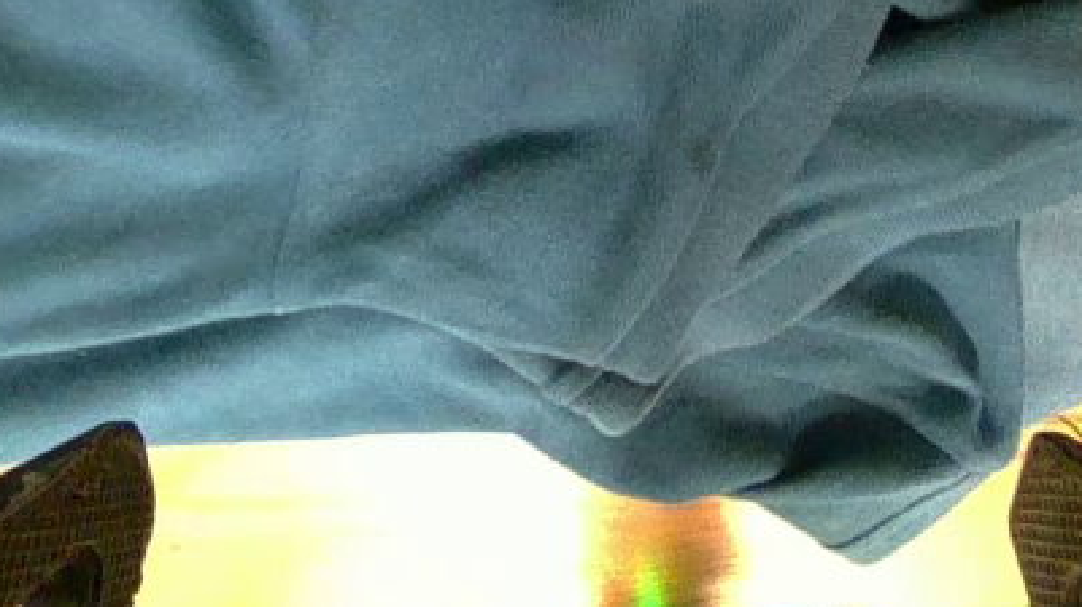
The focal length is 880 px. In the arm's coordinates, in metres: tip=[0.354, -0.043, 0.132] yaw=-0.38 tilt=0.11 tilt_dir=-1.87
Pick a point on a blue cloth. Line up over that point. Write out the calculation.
Blue cloth: at (565, 82)
Where the gripper would land: (581, 58)
Error right in the image ≈ -0.004 m
Error up in the image ≈ -0.007 m
Image right, in the arm's axes = (cos(yaw), sin(yaw)) = (cos(-0.38), sin(-0.38)) = (0.929, -0.371)
Image up, in the arm's axes = (-sin(yaw), cos(yaw)) = (0.371, 0.929)
Move = error right × image right + error up × image up = -0.004 × (0.929, -0.371) + (-0.007) × (0.371, 0.929) = (-0.006, -0.005) m
Goal = tip + move = (0.354, -0.043) + (-0.006, -0.005) = (0.348, -0.048) m
Length of the move = √((-0.006)² + (-0.005)²) = 0.008 m
Lined up before the move (within 0.02 m)? 0.008 < 0.02, so yes
